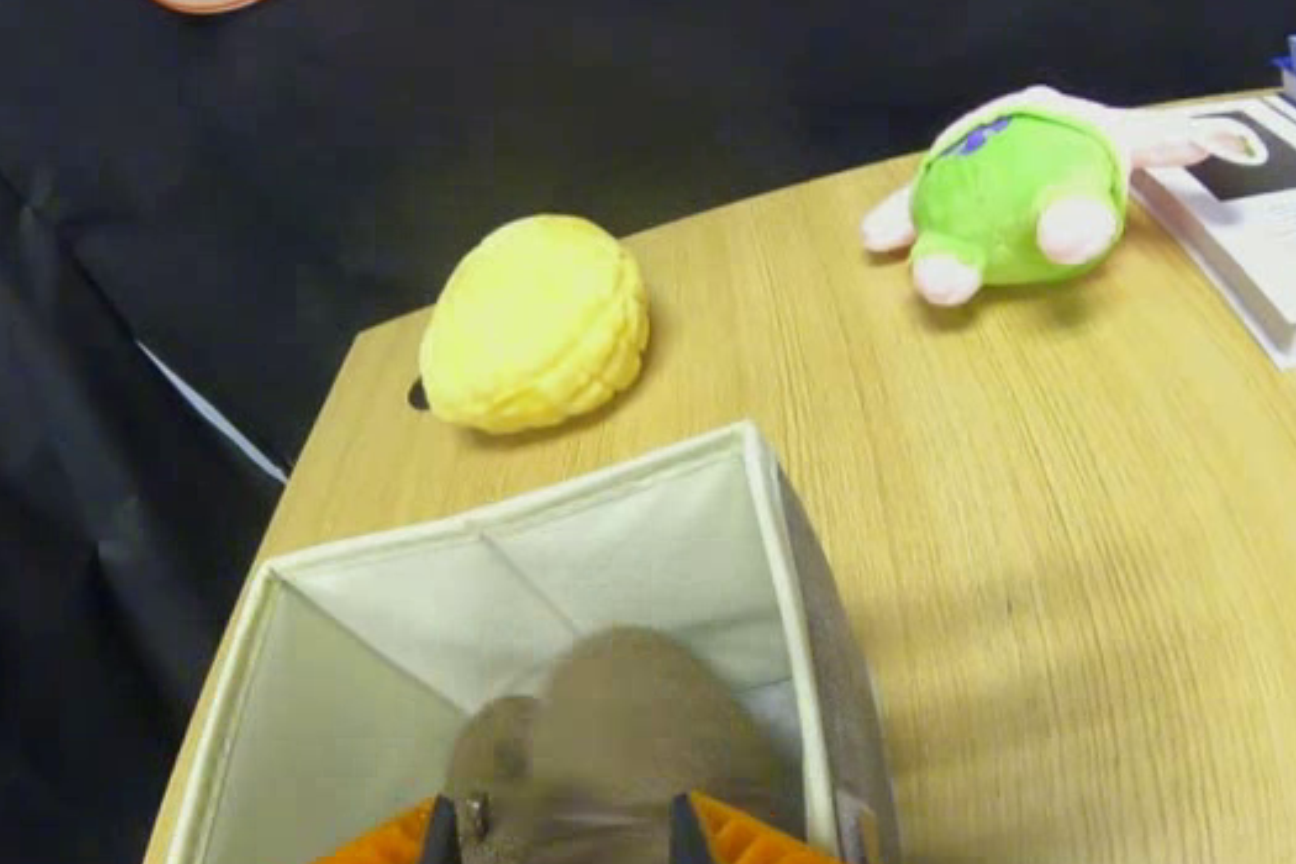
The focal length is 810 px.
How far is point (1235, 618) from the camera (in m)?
0.247
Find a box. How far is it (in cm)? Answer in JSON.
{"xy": [534, 640], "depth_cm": 29.8}
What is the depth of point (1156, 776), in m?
0.227
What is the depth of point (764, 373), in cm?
49.4
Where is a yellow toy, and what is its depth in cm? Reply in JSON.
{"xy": [534, 324], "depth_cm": 48.6}
